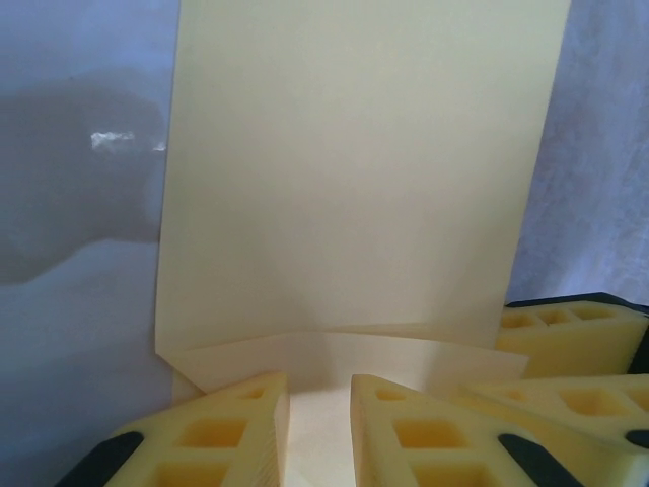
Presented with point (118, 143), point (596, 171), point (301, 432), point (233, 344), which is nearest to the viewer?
point (118, 143)

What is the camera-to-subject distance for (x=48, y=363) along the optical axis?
62mm

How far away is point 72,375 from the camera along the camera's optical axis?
6.5 centimetres

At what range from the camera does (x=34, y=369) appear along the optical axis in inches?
2.42

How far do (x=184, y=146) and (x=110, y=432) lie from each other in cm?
5.3

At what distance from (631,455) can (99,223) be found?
99 millimetres

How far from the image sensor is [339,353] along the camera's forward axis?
10.6 cm

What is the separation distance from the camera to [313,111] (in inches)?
3.31

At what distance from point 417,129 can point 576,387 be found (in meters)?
0.074

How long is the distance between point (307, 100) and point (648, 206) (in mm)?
286

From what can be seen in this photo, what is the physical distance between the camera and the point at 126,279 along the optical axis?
0.067 metres

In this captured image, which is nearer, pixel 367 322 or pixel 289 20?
pixel 289 20

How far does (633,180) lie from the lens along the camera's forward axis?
0.749 ft

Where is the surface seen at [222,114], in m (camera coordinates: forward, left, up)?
(0.071, 0.017, 0.024)

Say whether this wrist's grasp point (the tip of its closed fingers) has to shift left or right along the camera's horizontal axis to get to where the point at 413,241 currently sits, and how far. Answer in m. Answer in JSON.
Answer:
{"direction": "right", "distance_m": 0.026}

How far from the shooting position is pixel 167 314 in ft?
0.239

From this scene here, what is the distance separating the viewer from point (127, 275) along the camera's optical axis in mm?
67

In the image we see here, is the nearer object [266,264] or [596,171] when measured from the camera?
[266,264]

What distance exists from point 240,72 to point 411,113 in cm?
4.9

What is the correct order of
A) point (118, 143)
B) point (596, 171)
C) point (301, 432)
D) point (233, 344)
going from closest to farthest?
point (118, 143)
point (233, 344)
point (301, 432)
point (596, 171)

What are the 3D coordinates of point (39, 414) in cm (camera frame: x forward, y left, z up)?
(6.3, 4.5, -2.7)

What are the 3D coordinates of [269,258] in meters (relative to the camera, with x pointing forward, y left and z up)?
(0.084, 0.010, -0.002)

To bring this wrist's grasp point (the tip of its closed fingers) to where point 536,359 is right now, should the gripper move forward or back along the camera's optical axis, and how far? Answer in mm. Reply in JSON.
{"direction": "forward", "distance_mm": 20}

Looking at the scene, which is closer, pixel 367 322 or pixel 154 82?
pixel 154 82

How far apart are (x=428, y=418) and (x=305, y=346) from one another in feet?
0.118

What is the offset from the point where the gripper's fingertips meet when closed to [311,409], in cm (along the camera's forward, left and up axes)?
(1.2, 0.2, -0.9)

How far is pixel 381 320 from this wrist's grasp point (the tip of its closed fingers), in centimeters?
3.0
